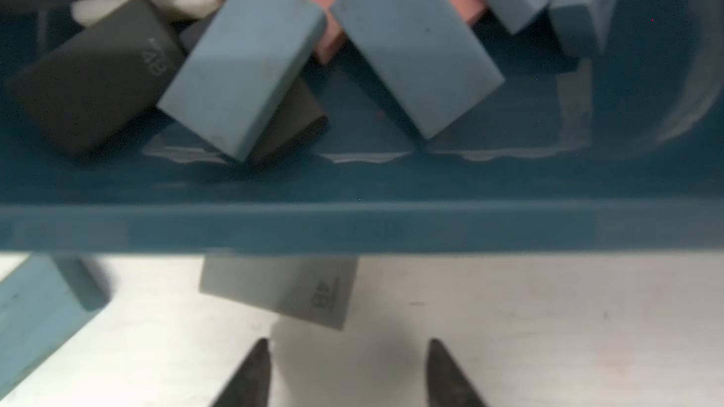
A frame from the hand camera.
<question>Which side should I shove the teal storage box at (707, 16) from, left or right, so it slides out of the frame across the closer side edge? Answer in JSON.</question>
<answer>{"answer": "left"}</answer>
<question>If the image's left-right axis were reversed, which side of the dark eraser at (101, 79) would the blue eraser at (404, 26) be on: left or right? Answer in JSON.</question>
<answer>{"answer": "left"}</answer>
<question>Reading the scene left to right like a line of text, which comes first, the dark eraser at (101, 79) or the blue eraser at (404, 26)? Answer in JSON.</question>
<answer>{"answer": "the dark eraser"}</answer>
